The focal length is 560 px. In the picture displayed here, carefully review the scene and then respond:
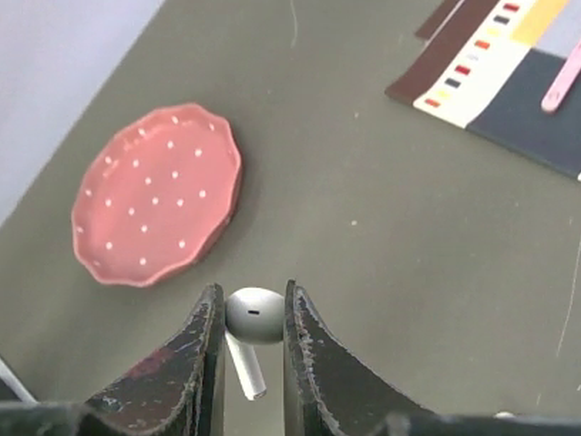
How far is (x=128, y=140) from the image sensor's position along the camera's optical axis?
59.3 centimetres

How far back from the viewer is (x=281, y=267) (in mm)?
466

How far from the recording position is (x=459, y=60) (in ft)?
1.57

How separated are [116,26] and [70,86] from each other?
10.0 centimetres

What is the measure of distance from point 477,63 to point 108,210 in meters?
0.38

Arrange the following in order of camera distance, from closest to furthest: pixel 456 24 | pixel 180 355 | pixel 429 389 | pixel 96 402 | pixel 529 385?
pixel 96 402
pixel 180 355
pixel 529 385
pixel 429 389
pixel 456 24

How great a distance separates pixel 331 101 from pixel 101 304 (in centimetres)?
29.2

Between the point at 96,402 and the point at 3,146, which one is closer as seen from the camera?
the point at 96,402

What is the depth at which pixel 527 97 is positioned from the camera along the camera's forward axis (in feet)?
1.44

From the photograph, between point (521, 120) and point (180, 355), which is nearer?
point (180, 355)

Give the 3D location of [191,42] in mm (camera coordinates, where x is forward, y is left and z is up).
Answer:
(648, 116, 205)

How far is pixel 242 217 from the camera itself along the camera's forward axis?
506 mm

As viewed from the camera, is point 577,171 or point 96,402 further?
point 577,171

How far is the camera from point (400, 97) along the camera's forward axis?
48.4cm

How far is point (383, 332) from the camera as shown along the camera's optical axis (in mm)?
405

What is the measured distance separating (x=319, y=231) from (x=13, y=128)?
0.44m

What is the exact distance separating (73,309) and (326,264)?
268 mm

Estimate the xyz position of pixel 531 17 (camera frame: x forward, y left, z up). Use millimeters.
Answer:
(467, -200, 166)

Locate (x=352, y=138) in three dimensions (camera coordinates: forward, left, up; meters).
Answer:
(0.492, -0.054, 0.069)

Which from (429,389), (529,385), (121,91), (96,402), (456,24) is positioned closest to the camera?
(96,402)

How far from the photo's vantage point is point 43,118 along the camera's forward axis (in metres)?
0.70

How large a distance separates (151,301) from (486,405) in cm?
29.7

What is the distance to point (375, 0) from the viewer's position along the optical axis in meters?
0.55
